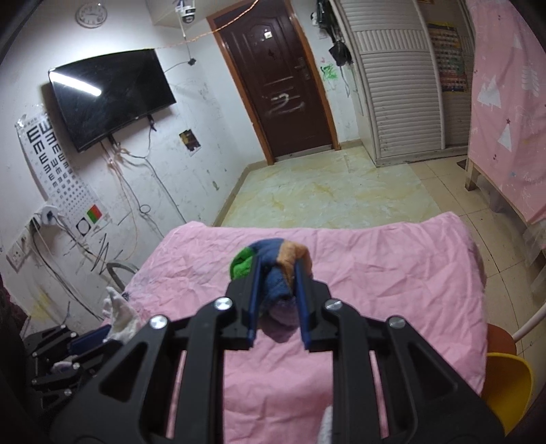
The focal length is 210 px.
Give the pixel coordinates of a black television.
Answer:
(109, 95)

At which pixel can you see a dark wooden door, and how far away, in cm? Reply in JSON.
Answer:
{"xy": [279, 84], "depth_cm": 201.0}

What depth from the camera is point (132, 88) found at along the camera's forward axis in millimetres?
944

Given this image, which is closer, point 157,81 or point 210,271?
point 210,271

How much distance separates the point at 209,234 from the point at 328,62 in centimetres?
219.8

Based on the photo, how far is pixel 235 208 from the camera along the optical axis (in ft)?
6.701

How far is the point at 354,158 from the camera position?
203.9 cm

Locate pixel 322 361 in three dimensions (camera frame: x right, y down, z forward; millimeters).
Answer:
(44, 140, 163)

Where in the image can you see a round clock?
(91, 14)

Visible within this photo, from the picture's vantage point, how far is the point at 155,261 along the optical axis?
389mm

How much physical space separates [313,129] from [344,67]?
0.869 metres

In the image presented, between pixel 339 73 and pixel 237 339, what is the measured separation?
2.389m

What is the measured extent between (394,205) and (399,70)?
1.115 m

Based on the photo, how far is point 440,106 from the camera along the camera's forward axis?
48.75 inches

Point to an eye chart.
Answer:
(55, 163)

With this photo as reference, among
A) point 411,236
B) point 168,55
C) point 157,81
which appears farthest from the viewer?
point 168,55

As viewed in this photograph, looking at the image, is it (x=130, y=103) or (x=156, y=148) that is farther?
(x=156, y=148)

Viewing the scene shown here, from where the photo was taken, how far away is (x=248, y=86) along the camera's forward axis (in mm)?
2056

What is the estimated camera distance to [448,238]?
198 millimetres

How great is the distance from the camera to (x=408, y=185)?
142.1 centimetres

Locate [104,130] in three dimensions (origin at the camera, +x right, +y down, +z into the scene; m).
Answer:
(-0.935, -0.459, 0.787)
